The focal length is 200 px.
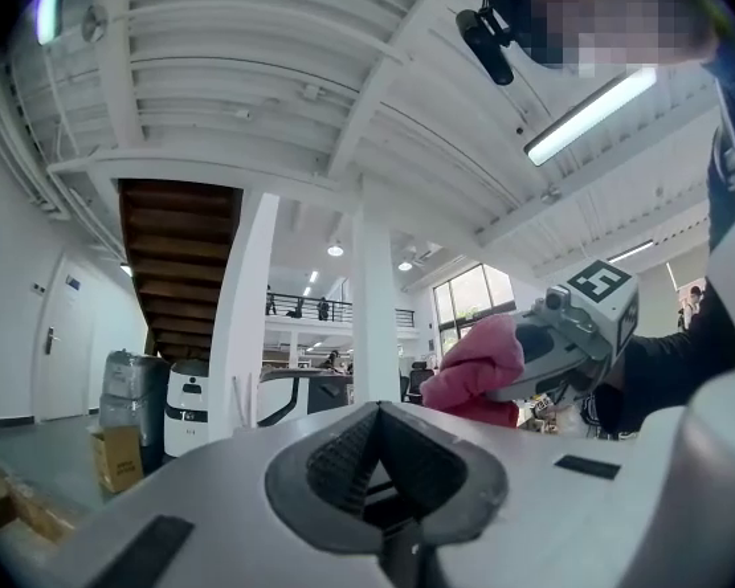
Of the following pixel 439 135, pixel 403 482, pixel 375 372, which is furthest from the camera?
pixel 439 135

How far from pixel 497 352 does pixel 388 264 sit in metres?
1.324

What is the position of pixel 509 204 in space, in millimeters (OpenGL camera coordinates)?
(1540, 1005, -1830)

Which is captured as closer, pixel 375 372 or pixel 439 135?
pixel 375 372

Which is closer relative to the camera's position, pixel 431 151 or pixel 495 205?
pixel 431 151

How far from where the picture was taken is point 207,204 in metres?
1.461

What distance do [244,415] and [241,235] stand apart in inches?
49.47

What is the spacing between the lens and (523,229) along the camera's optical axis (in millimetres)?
2187

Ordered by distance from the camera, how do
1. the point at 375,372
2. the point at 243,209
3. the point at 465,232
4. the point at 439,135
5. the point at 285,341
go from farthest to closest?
1. the point at 285,341
2. the point at 465,232
3. the point at 243,209
4. the point at 439,135
5. the point at 375,372

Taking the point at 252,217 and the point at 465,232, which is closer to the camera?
the point at 252,217

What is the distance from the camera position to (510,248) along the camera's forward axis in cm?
260.8

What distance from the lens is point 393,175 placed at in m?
1.634

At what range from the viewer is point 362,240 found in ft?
4.683

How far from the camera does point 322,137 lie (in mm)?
1289

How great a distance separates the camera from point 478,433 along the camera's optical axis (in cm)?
6.4

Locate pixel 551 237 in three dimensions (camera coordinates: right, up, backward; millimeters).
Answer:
(2676, 868, -2255)

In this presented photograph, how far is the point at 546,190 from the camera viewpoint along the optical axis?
1.214 metres

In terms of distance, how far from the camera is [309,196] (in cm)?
152.0

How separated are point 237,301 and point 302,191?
95.8cm

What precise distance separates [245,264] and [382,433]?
1509mm

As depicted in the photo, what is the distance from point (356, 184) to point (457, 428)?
6.069 feet

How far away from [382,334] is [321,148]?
1476 millimetres

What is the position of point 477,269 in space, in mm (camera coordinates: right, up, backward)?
(3770, 879, -6355)
